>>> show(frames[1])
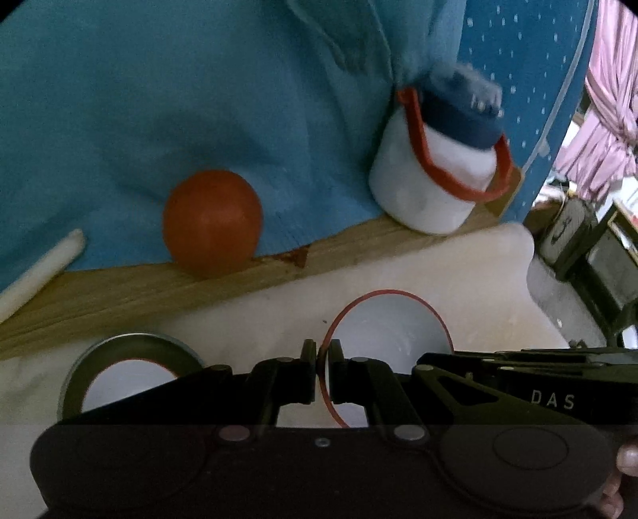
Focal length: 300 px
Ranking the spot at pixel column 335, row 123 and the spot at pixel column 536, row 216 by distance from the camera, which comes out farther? the spot at pixel column 536, row 216
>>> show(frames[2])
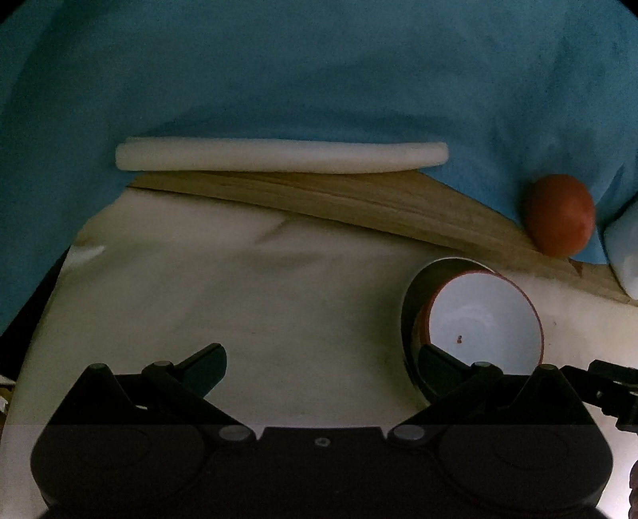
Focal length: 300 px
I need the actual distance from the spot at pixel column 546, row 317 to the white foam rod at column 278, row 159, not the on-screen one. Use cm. around 29.3 centimetres
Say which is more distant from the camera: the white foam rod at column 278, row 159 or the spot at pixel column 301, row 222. the spot at pixel column 301, row 222
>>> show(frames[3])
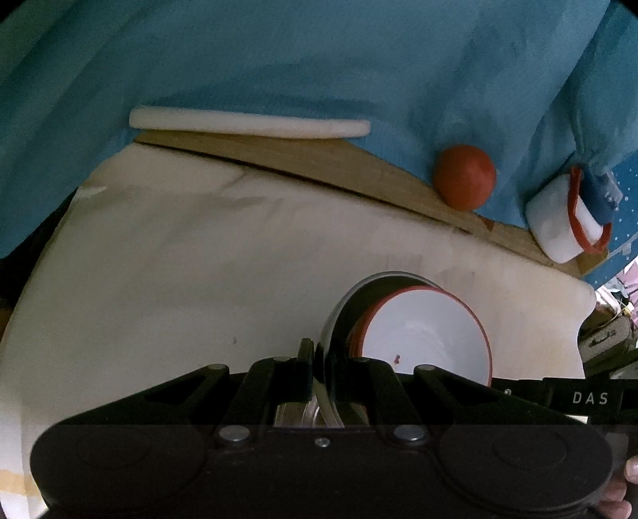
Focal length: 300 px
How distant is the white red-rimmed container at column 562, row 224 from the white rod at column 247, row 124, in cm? around 40.1 centimetres
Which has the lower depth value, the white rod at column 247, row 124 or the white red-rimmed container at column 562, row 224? the white rod
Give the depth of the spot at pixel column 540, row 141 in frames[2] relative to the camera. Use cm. around 17.2 centimetres
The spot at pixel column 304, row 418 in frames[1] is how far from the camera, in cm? around 20.8 centimetres
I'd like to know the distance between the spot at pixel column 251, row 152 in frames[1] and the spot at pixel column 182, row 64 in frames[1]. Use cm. around 10.0 centimetres
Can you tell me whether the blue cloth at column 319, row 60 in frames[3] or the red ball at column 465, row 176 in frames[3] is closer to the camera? the blue cloth
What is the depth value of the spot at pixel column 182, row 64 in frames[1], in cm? around 13.4 centimetres
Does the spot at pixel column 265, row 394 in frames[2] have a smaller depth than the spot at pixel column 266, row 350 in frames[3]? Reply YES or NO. YES
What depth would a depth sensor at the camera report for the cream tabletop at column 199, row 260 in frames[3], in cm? around 23.6 centimetres
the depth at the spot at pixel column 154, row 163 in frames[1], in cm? around 18.6 centimetres
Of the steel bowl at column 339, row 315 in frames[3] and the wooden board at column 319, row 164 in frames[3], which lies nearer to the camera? the steel bowl
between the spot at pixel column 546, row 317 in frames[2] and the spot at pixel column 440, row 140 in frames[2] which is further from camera the spot at pixel column 546, row 317 in frames[2]
